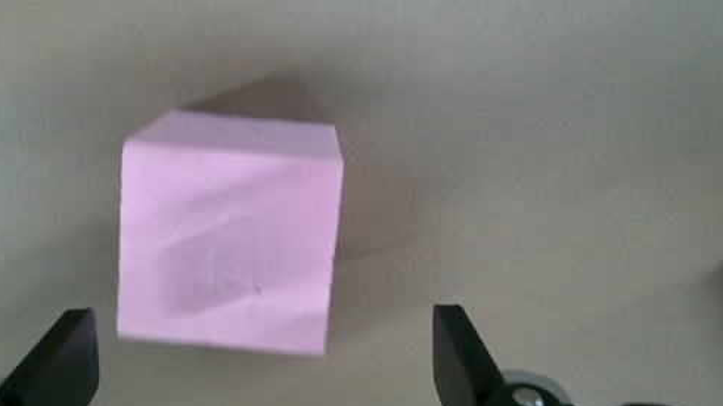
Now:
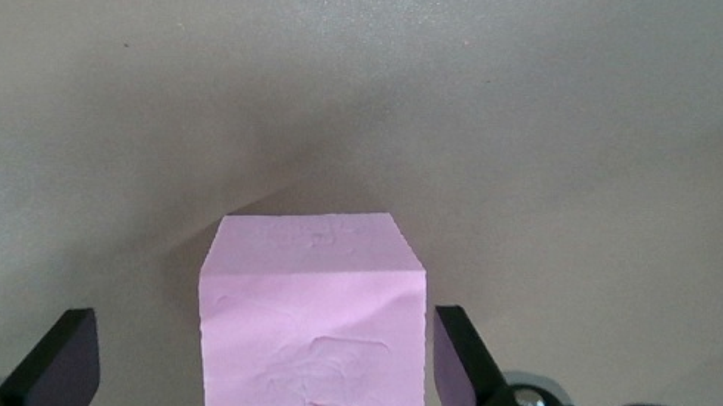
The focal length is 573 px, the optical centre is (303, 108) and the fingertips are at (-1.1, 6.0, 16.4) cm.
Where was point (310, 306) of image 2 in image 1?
[228, 184]
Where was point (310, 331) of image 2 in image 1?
[226, 208]
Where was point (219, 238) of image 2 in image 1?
[159, 123]
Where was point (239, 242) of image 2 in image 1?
[176, 127]
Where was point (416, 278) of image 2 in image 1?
[334, 168]
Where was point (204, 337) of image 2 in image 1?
[123, 202]
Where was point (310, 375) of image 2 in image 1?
[223, 252]
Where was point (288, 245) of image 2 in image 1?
[221, 132]
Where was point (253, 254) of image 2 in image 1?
[184, 134]
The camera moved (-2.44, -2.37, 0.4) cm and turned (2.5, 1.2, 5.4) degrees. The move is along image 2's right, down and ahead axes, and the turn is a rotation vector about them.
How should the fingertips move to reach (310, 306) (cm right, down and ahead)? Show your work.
Same point in image 1: (228, 184)
Lens distortion: small
Corrected for the turn = (228, 184) rotated by (-2.5, -1.2, -5.4) degrees = (224, 217)
Shift in y = 217 − 306 = -89 px
Pixels from centre = 217 − 108 = 109 px
Depth = (focal length × move down − pixels from centre × move ahead) ÷ shift = (573 × (-2.37) − 109 × 0.4) ÷ (-89) = (-1358.01 − 43.6) ÷ (-89) = -1401.61 ÷ (-89) = 15.7 cm
Right of the camera = (x − centre x) × depth ÷ focal length = (310 − 303) × 15.7 ÷ 573 = 0.2 cm
Down from the camera = (y − centre y) × depth ÷ focal length = (306 − 108) × 15.7 ÷ 573 = 5.4 cm
Offset = (right, down, depth) − fingertips = (0.2, 5.4, 15.7) − (-1.1, 6.0, 16.4) = (1.3, -0.6, -0.7) cm
Between the fingers? yes
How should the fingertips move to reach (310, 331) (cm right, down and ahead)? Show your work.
Same point in image 1: (226, 208)
Lens distortion: small
Corrected for the turn = (226, 208) rotated by (-2.5, -1.2, -5.4) degrees = (224, 242)
Shift in y = 242 − 331 = -89 px
Pixels from centre = 242 − 108 = 134 px
Depth = (focal length × move down − pixels from centre × move ahead) ÷ shift = (573 × (-2.37) − 134 × 0.4) ÷ (-89) = (-1358.01 − 53.6) ÷ (-89) = -1411.61 ÷ (-89) = 15.9 cm
Right of the camera = (x − centre x) × depth ÷ focal length = (310 − 303) × 15.9 ÷ 573 = 0.2 cm
Down from the camera = (y − centre y) × depth ÷ focal length = (331 − 108) × 15.9 ÷ 573 = 6.2 cm
Offset = (right, down, depth) − fingertips = (0.2, 6.2, 15.9) − (-1.1, 6.0, 16.4) = (1.3, 0.2, -0.5) cm
Between the fingers? yes
